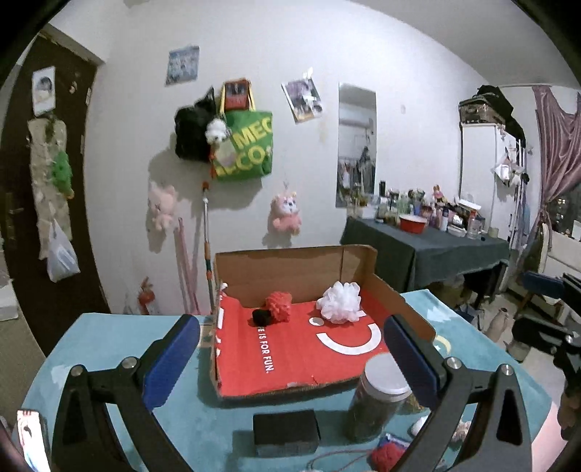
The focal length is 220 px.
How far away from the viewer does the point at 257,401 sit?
267 mm

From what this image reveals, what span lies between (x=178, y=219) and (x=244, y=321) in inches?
40.52

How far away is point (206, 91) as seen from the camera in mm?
1006

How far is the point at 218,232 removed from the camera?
132.4 centimetres

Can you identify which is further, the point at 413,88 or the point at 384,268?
the point at 413,88

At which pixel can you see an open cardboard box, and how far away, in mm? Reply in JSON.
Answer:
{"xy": [399, 301], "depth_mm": 404}

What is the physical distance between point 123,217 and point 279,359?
139.6cm

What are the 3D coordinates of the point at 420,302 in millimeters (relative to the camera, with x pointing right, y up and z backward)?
(350, -136, -519)

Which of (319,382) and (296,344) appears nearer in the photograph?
(319,382)

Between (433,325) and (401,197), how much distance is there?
1.293 m

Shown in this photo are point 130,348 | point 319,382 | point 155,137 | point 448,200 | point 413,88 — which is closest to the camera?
point 319,382

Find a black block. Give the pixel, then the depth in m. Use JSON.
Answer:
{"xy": [285, 432], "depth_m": 0.171}

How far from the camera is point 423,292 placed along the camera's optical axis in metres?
0.560

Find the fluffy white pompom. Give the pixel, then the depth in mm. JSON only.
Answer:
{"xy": [340, 302], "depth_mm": 434}

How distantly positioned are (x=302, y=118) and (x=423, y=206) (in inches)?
36.54

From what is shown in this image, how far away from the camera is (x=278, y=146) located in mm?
1224

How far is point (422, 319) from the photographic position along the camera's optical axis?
0.336 m

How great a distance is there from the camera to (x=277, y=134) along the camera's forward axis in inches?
47.10

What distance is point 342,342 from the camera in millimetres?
389

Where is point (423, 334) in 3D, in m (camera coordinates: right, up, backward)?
(0.235, -0.147, -0.324)
